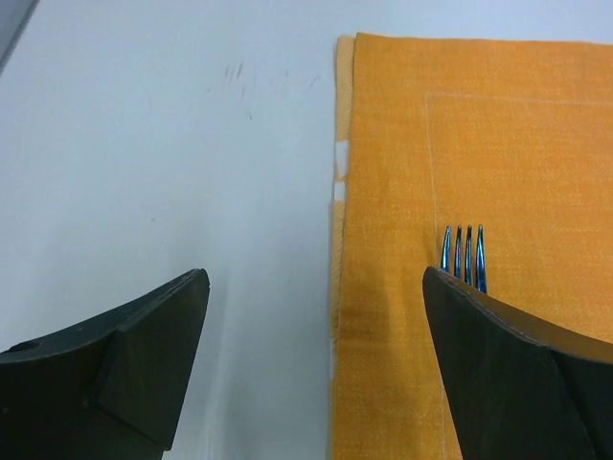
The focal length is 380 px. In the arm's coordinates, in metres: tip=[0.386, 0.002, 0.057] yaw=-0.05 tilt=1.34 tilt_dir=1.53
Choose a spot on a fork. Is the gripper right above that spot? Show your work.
Fork: pixel (445, 259)
Spot straight below the gripper: (316, 306)
Gap right in the image ≈ 0.065 m
Gap up in the image ≈ 0.022 m
Image right, in the arm's axes = (cos(yaw), sin(yaw)) = (cos(-0.05), sin(-0.05)) = (0.999, -0.050)
Image up, in the arm's axes = (-sin(yaw), cos(yaw)) = (0.050, 0.999)
Move = gap right × image right + gap up × image up = 0.065 × (0.999, -0.050) + 0.022 × (0.050, 0.999) = (0.066, 0.019) m
New position = tip + move = (0.386, 0.002) + (0.066, 0.019) = (0.452, 0.021) m
Length of the move = √(0.066² + 0.019²) = 0.069 m
Lined up (within 0.02 m)? 0.069 ≥ 0.02, so no
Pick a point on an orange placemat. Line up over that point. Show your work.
Orange placemat: pixel (475, 131)
Spot straight below the gripper: (316, 306)
Gap right in the image ≈ 0.095 m
Gap up in the image ≈ 0.103 m
Image right, in the arm's axes = (cos(yaw), sin(yaw)) = (cos(-0.05), sin(-0.05)) = (0.999, -0.050)
Image up, in the arm's axes = (-sin(yaw), cos(yaw)) = (0.050, 0.999)
Move = gap right × image right + gap up × image up = 0.095 × (0.999, -0.050) + 0.103 × (0.050, 0.999) = (0.100, 0.098) m
New position = tip + move = (0.386, 0.002) + (0.100, 0.098) = (0.486, 0.100) m
Length of the move = √(0.100² + 0.098²) = 0.140 m
Already lined up (within 0.02 m)? 0.140 ≥ 0.02, so no
